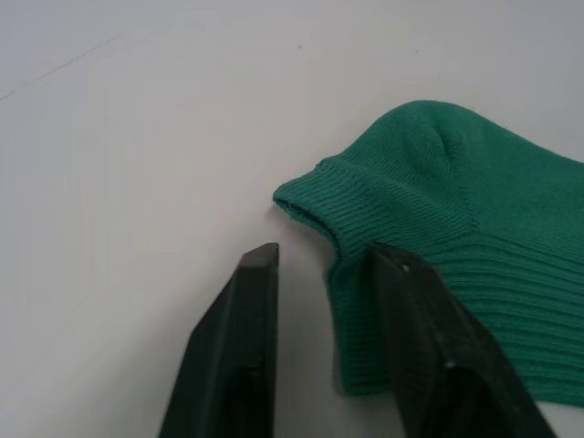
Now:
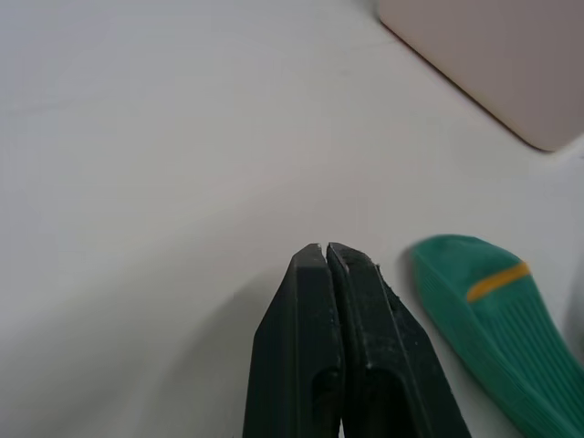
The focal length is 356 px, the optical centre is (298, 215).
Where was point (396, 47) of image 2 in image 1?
out of view
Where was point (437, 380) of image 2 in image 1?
on the gripper
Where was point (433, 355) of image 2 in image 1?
on the gripper
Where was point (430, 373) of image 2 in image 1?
on the gripper
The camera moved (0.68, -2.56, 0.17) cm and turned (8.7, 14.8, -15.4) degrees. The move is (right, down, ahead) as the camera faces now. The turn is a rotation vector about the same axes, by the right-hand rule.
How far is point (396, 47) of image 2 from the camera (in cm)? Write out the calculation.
Same point in image 1: out of view, so can't triangulate
Depth by eye: about 32.3 cm
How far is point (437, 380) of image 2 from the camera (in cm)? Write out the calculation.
Same point in image 1: it moves with the camera, so can't triangulate
Depth by eye: about 5.7 cm
